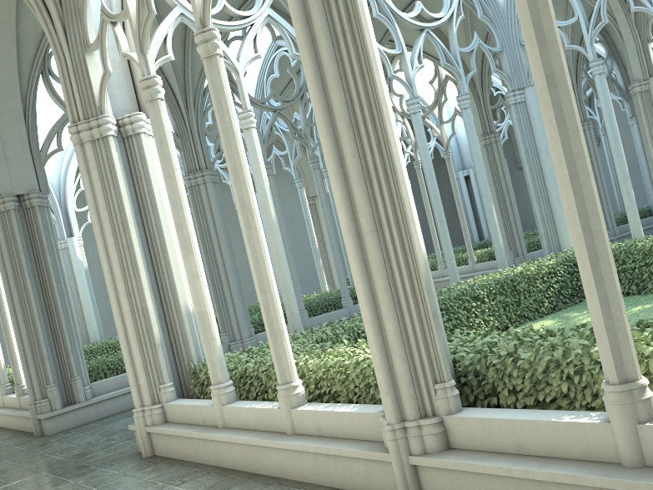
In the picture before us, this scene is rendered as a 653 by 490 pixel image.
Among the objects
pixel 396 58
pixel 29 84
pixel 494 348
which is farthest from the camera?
pixel 396 58

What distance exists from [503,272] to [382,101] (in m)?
7.87

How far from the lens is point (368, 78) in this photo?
5127 mm

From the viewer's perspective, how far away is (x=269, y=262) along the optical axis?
265 inches

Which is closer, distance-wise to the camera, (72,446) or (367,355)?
(367,355)

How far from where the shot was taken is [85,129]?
882cm

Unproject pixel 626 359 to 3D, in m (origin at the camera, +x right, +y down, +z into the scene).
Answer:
(1.61, 0.61, 3.97)

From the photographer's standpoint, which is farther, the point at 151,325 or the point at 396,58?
the point at 396,58

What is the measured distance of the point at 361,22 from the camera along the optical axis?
512 cm

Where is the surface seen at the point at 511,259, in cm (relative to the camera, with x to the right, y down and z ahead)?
(510, 39, 2040)

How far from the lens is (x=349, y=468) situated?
5762 millimetres

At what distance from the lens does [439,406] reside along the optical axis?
16.7 feet

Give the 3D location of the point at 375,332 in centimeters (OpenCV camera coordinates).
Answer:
(34, 61, 516)

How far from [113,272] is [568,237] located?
8.71m

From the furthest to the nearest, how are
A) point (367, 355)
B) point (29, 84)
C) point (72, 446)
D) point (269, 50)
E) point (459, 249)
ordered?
point (459, 249) > point (269, 50) > point (29, 84) > point (72, 446) > point (367, 355)

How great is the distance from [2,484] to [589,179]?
822 cm

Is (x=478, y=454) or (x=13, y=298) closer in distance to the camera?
(x=478, y=454)

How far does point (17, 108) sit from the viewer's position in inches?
500

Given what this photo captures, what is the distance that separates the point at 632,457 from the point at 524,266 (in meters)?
8.31

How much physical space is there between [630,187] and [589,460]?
965cm

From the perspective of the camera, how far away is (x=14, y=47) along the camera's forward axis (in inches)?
488

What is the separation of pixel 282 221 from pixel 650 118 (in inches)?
342

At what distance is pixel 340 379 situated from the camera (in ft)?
22.0
